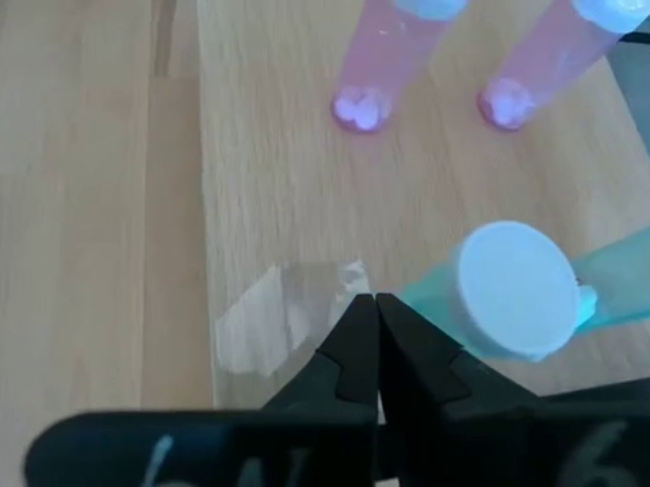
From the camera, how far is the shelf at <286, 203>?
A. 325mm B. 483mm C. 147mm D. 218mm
C
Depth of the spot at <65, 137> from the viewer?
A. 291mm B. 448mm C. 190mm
A
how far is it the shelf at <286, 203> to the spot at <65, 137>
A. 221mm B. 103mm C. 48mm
A
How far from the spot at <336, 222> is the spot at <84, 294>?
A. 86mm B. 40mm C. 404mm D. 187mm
D
